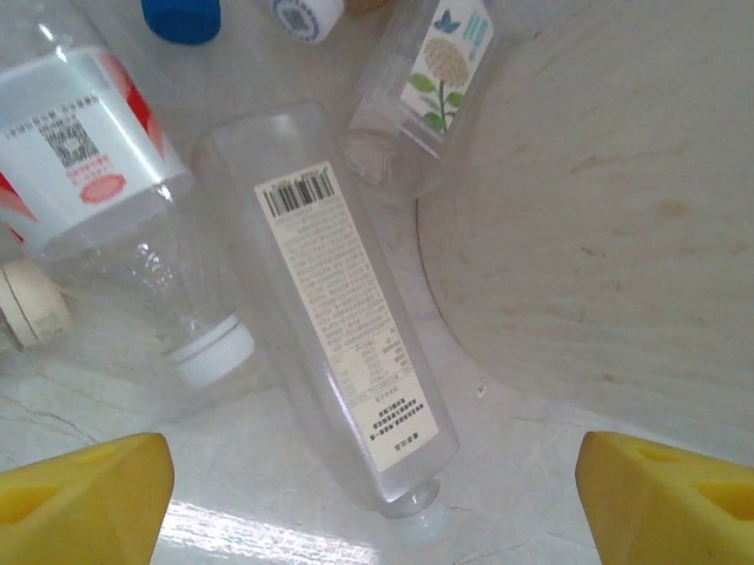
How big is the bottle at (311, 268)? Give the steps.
True size ≈ 18.2 cm
Endpoints: (250, 117), (412, 514)
Apparent size = sqrt((412 - 250)^2 + (514 - 117)^2) = 429 px
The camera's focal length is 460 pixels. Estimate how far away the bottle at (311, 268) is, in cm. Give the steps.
Distance from the camera = focal length * true size / apparent size = 460 * 18.2 / 429 = 19.5 cm
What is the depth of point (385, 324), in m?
0.195
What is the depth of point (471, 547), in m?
0.274
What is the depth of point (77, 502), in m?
0.065
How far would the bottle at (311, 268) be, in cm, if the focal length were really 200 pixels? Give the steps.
Distance from the camera = focal length * true size / apparent size = 200 * 18.2 / 429 = 8.5 cm
